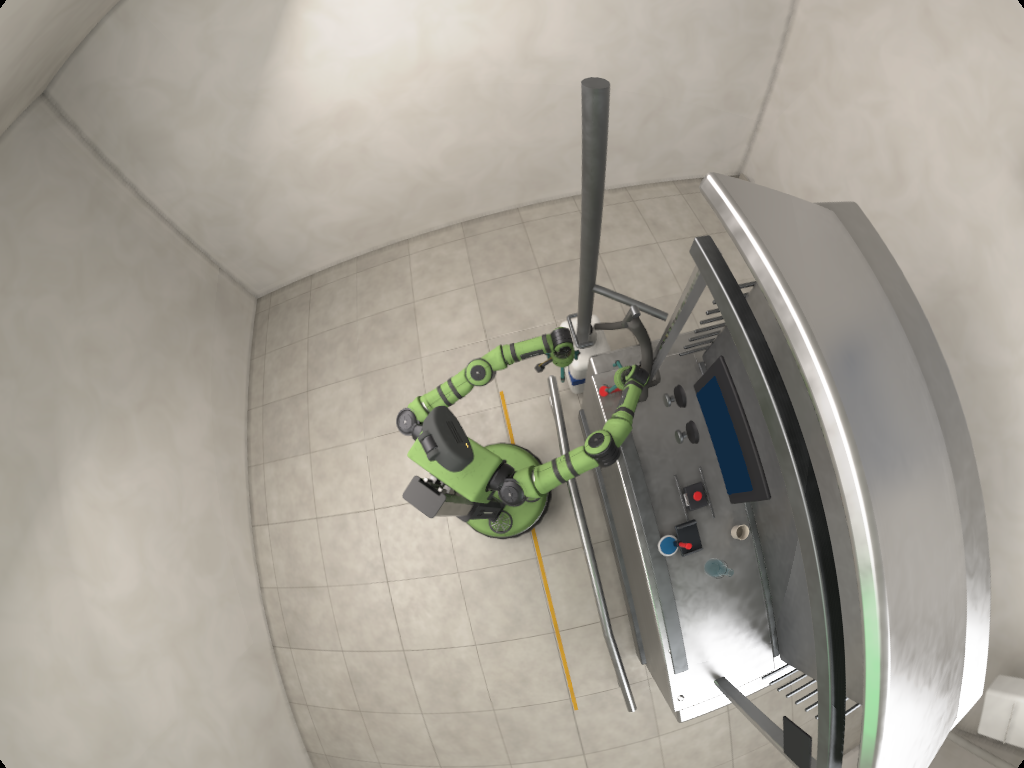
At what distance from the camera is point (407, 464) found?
245.8 centimetres

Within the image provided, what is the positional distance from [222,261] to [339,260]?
113.0 centimetres

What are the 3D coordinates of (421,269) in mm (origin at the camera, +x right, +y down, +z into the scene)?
(-742, -938, 2984)

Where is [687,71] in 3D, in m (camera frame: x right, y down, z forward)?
(1.274, -2.269, 1.916)

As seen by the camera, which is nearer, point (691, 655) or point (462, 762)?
point (691, 655)

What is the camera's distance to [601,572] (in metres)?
2.077

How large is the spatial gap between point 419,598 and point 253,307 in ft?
10.000

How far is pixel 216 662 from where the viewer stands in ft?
4.932

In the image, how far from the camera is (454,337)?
272.7 centimetres

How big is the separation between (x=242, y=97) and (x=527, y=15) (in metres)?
1.784

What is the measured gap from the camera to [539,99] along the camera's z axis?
2.104 metres

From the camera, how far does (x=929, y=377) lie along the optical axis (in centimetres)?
46.7

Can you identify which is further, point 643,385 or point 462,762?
point 462,762

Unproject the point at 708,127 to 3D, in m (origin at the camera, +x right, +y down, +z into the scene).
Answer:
(1.658, -2.164, 2.424)

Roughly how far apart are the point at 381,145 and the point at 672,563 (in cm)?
293.2

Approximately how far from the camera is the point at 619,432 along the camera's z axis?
3.474ft

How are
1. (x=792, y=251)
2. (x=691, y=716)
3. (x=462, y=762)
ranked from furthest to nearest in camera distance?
1. (x=462, y=762)
2. (x=691, y=716)
3. (x=792, y=251)

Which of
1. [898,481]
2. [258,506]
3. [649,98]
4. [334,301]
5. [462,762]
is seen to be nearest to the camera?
[898,481]

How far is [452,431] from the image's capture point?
0.990 m

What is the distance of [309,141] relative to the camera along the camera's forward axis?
1957 millimetres

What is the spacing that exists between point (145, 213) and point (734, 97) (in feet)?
15.352

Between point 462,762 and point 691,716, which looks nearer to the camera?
point 691,716

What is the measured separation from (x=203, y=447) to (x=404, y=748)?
8.614 ft
